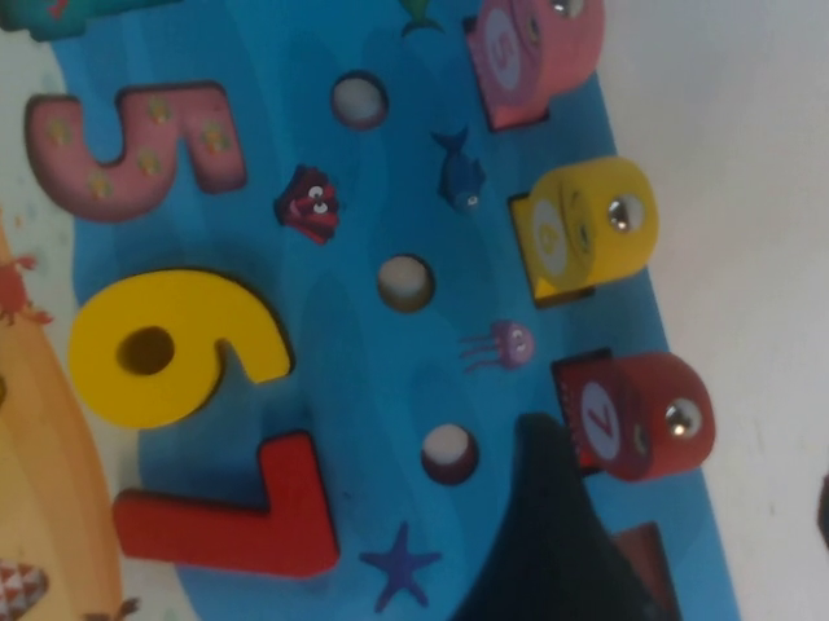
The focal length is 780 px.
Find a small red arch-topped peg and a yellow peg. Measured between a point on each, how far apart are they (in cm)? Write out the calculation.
Small red arch-topped peg: pixel (637, 417), depth ≈ 14.5 cm
Yellow peg: pixel (586, 234), depth ≈ 14.2 cm
Gap across the image ≈ 3.5 cm
Depth gap = 14.5 - 14.2 = 0.3 cm
Total distance = sqrt(gap across the image^2 + depth gap^2) = sqrt(3.5^2 + 0.3^2) = 3.5 cm
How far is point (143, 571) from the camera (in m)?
0.156
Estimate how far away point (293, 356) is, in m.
0.161
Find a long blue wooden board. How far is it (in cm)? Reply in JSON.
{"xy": [363, 193], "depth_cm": 16.6}
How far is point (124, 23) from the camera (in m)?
0.163
